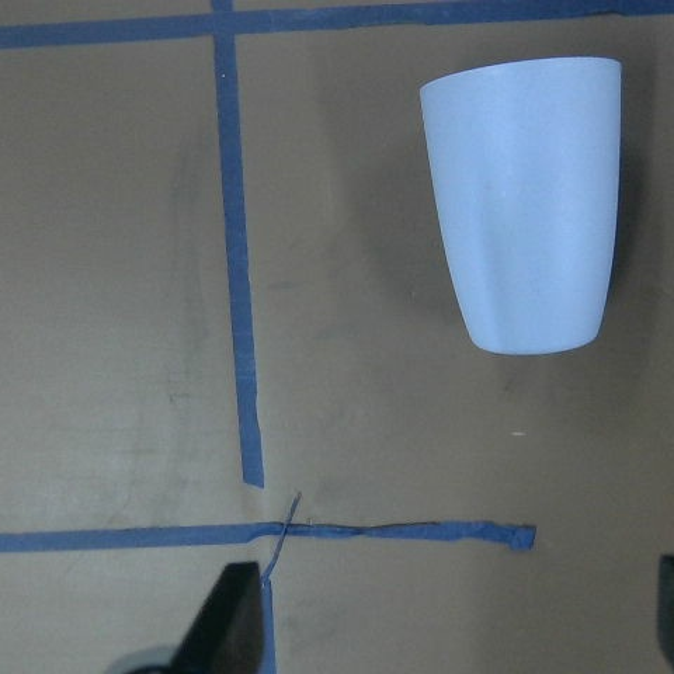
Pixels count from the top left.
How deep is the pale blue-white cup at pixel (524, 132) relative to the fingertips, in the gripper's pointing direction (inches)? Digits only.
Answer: 3.3
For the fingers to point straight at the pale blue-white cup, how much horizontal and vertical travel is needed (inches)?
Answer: right by 1.1, then up by 4.8
